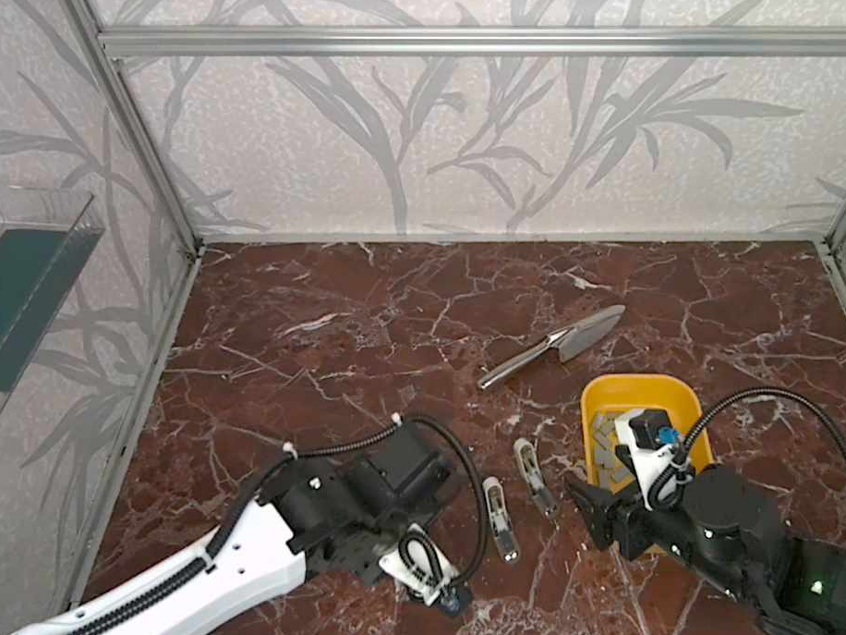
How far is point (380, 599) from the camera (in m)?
0.845
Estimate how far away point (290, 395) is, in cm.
103.7
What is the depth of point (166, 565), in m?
0.472
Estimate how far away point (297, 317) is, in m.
1.131
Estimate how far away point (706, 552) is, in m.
0.583
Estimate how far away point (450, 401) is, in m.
1.028
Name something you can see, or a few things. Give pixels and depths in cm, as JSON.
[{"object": "silver metal trowel", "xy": [573, 339], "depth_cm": 108.6}]
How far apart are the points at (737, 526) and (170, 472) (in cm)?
76.3
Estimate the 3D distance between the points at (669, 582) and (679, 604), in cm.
2.8
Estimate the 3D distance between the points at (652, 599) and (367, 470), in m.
0.461
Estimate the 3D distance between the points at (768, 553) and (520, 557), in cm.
38.2
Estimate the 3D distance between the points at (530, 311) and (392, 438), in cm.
56.4
